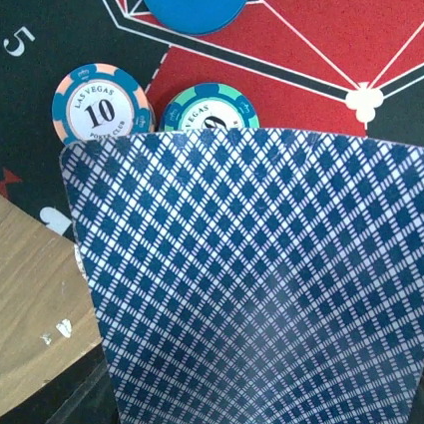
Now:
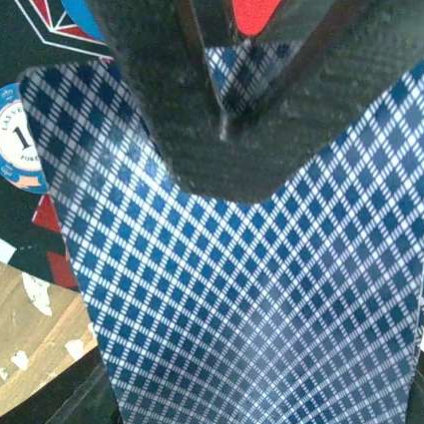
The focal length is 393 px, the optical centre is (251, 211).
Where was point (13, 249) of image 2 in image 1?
[69, 222]
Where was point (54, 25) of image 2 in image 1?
[129, 11]
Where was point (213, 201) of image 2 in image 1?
moved
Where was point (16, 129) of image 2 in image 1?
[88, 107]
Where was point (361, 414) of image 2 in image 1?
moved
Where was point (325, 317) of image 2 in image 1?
moved
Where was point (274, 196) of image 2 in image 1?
moved
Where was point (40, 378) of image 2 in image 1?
[81, 347]
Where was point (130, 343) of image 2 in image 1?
moved
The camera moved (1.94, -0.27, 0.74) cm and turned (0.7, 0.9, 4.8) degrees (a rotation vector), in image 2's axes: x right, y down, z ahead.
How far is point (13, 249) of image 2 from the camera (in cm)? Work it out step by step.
Same point in image 1: (69, 222)
Lens distortion: small
With the camera's turn undone = (69, 222) rotated by (-0.7, -0.9, -4.8) degrees = (63, 242)
Shift in x = 63 - 13 = 50 px
Pixels from centre = 63 - 251 = -188 px
Depth = (focal length · move right - pixels from centre · move ahead) / shift = (393 · 1.94 - (-188) · 0.74) / 50 = (762.42 - (-139.12)) / 50 = 901.54 / 50 = 18.0 cm
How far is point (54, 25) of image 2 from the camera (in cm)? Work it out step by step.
Same point in image 1: (129, 11)
Lens distortion: small
With the camera's turn undone = (129, 11) rotated by (-0.7, -0.9, -4.8) degrees = (107, 27)
Shift in x = 107 - 54 = 53 px
Pixels from centre = 107 - 251 = -144 px
Depth = (focal length · move right - pixels from centre · move ahead) / shift = (393 · 1.94 - (-144) · 0.74) / 53 = (762.42 - (-106.56)) / 53 = 868.98 / 53 = 16.4 cm
